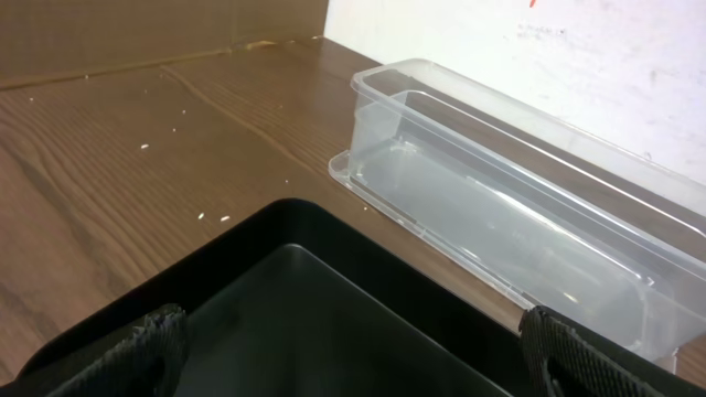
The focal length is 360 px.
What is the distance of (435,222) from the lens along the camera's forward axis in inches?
12.60

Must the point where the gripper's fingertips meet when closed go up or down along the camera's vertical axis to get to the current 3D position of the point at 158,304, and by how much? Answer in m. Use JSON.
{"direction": "down", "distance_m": 0.026}

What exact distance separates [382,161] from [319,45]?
1.353ft

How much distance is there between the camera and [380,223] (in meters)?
0.323

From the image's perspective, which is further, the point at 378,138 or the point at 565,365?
the point at 378,138

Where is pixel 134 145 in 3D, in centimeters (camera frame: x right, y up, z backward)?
(-21.2, 5.2, -34.1)

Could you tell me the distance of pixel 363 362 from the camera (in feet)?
0.730

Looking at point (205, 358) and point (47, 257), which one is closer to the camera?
point (205, 358)

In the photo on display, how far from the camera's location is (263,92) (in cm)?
47.1

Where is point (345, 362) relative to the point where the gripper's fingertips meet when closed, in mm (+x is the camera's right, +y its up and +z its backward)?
(-5, -67, -125)

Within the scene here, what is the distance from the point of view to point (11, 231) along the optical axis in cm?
24.5

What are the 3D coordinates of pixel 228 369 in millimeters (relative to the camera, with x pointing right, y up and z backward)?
(-73, -98, -205)

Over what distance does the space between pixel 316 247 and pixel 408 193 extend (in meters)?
0.102

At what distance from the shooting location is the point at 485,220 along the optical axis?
28.8cm

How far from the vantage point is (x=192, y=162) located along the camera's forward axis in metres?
0.338

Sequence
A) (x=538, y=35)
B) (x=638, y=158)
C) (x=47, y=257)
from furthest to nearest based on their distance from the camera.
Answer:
(x=538, y=35) > (x=638, y=158) > (x=47, y=257)

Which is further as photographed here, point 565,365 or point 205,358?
point 205,358

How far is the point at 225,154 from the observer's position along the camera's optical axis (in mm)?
356

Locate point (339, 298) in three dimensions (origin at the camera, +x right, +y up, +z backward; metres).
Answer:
(-0.011, -0.071, -0.255)

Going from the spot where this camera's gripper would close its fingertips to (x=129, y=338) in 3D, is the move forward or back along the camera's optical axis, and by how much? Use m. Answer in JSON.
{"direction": "back", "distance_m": 0.023}

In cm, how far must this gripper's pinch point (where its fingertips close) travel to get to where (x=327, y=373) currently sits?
13.8

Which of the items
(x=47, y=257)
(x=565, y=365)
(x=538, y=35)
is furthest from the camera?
(x=538, y=35)

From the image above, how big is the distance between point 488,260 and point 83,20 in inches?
19.51

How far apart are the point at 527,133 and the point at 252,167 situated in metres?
0.272

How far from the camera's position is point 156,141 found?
35.0 centimetres

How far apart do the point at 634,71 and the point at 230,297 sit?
1.732 feet

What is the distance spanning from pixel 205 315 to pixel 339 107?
329 millimetres
